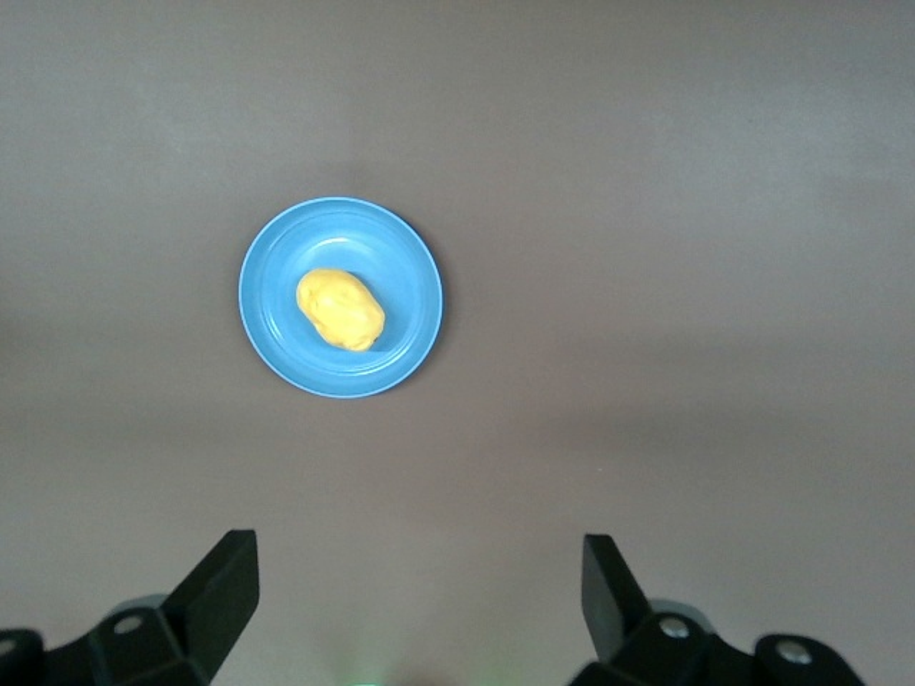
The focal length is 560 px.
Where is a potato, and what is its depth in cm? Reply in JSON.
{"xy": [340, 306], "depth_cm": 50.8}
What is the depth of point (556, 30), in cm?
51.0
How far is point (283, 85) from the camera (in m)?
0.518
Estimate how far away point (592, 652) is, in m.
0.647
